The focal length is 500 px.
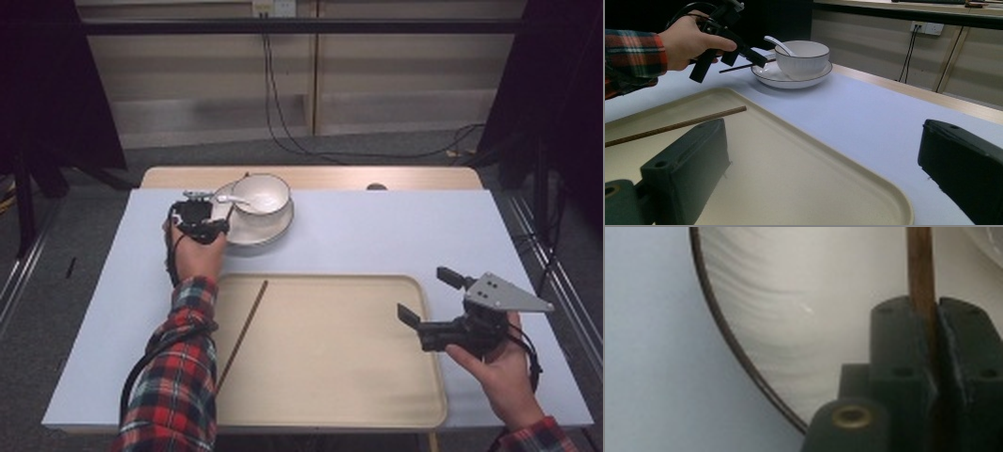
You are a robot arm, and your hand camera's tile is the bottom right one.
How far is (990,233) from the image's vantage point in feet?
0.372

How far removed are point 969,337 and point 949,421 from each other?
1.6cm

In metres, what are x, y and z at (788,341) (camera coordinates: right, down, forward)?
(-0.004, 0.000, 0.128)

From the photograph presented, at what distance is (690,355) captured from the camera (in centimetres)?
14.2

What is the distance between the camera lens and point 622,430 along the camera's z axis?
132 mm

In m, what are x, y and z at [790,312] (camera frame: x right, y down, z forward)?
(-0.003, -0.008, 0.136)

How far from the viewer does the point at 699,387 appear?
137 millimetres

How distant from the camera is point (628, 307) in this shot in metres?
0.149

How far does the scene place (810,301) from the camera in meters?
0.140

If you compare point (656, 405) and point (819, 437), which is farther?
point (656, 405)

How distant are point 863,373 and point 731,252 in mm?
60

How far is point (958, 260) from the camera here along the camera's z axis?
0.492 feet

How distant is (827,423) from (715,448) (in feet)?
0.217

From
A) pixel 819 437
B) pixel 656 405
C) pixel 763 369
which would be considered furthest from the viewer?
pixel 656 405

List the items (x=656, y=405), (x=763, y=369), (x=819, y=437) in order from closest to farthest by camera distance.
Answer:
(x=819, y=437) < (x=763, y=369) < (x=656, y=405)

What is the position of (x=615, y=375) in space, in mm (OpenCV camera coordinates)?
(-49, 9, 139)

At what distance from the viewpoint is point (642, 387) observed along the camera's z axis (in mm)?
137

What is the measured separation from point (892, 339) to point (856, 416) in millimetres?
22

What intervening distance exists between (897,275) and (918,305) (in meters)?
0.038

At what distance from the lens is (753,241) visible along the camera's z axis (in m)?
0.141

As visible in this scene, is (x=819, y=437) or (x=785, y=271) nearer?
(x=819, y=437)
